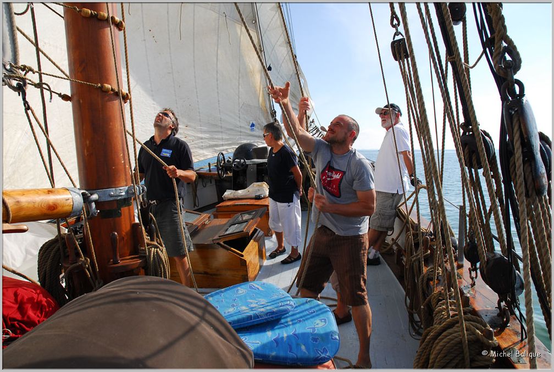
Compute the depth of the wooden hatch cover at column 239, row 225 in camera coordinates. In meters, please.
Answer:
The wooden hatch cover at column 239, row 225 sits about 4.128 m away.
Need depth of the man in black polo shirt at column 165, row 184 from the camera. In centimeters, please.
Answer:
The camera is 318.6 cm from the man in black polo shirt at column 165, row 184.
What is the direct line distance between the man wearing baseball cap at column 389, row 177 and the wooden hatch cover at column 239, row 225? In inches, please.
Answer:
Just about 67.5 in.
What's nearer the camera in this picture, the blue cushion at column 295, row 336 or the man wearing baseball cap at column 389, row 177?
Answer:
The blue cushion sits closer.
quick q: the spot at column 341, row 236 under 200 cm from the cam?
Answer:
No
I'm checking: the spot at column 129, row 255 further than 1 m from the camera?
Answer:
Yes
